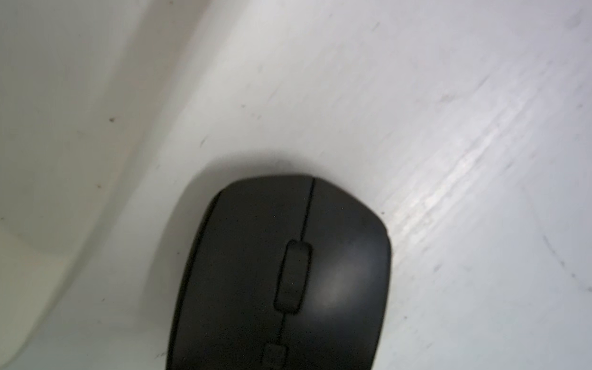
Could you estimate how far the spot at pixel (57, 107) is from the camera, in inches?
3.6 inches or so.

Please report the distance between the lens and the spot at pixel (437, 187). Answer in inches.
Looks like 3.9 inches.

Estimate how far the spot at pixel (372, 13) lies from the spot at pixel (57, 107) in the physical scene. Answer in inches.
Around 3.6 inches, point to point.

Estimate depth: the spot at pixel (17, 75). Answer in inches.
About 3.5 inches from the camera.

Camera distance of the spot at pixel (216, 205), in inches?
Around 3.4 inches.

Range to the spot at pixel (299, 128), in inches?
3.7 inches from the camera.

